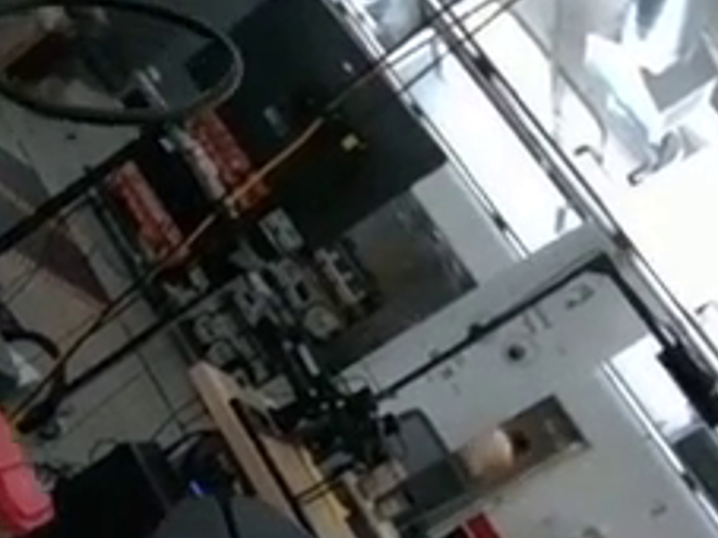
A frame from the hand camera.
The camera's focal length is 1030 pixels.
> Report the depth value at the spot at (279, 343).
around 2861 mm
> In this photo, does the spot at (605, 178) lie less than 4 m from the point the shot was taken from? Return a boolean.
false
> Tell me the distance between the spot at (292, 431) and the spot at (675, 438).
around 2348 mm
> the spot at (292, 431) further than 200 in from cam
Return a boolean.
false
